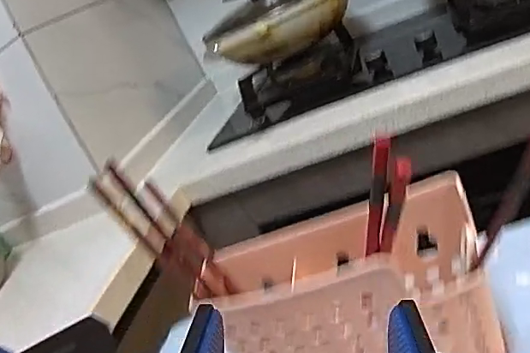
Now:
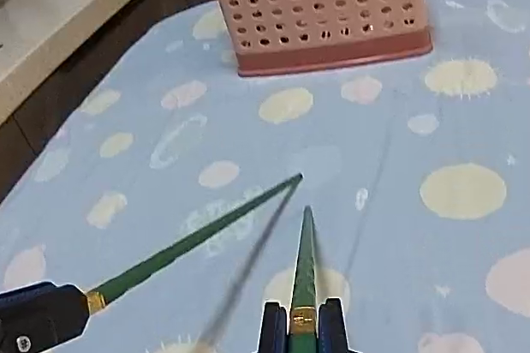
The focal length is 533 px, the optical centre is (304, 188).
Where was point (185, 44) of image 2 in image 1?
out of view
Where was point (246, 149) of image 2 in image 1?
out of view
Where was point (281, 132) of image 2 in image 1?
out of view
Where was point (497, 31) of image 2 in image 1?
out of view
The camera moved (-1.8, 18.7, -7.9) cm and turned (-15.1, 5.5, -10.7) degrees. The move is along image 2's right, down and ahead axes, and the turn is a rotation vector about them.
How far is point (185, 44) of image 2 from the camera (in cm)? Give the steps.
In image 1: out of view, so can't triangulate
Depth by eye ≈ 59.6 cm
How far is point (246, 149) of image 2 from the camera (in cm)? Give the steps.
In image 1: out of view, so can't triangulate
Depth by eye ≈ 40.5 cm
